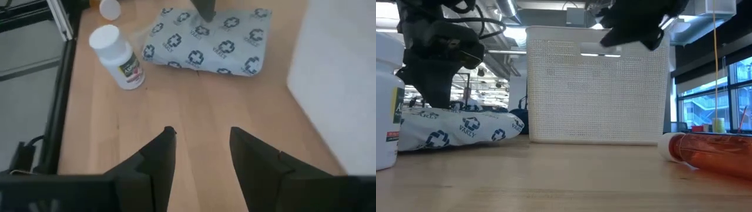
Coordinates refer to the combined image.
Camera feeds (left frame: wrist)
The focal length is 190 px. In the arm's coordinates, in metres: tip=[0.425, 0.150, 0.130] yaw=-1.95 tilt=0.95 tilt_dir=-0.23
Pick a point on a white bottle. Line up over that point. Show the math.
White bottle: at (118, 56)
Going straight down, the gripper lands at: (220, 183)
Error right in the picture: about -0.120 m
Error up in the picture: about 0.151 m
Picture right, in the arm's axes = (cos(yaw), sin(yaw)) = (cos(-1.95), sin(-1.95)) = (-0.370, -0.929)
Picture up, in the arm's axes = (-sin(yaw), cos(yaw)) = (0.929, -0.370)
Move = error right * picture right + error up * picture up = -0.120 * (-0.370, -0.929) + 0.151 * (0.929, -0.370) = (0.185, 0.056) m
New position = tip + move = (0.425, 0.150) + (0.185, 0.056) = (0.610, 0.206) m
Distance to move = sqrt(0.185^2 + 0.056^2) = 0.193 m
Lined up before the move (within 0.02 m)? 0.193 >= 0.02, so no
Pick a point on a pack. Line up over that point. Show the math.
Pack: at (208, 41)
Going straight down, the gripper lands at: (220, 183)
Error right in the picture: about 0.002 m
Error up in the picture: about 0.185 m
Picture right, in the arm's axes = (cos(yaw), sin(yaw)) = (cos(-1.95), sin(-1.95)) = (-0.370, -0.929)
Picture up, in the arm's axes = (-sin(yaw), cos(yaw)) = (0.929, -0.370)
Move = error right * picture right + error up * picture up = 0.002 * (-0.370, -0.929) + 0.185 * (0.929, -0.370) = (0.171, -0.070) m
New position = tip + move = (0.425, 0.150) + (0.171, -0.070) = (0.596, 0.080) m
Distance to move = sqrt(0.171^2 + (-0.070)^2) = 0.185 m
Lined up before the move (within 0.02 m)? 0.185 >= 0.02, so no
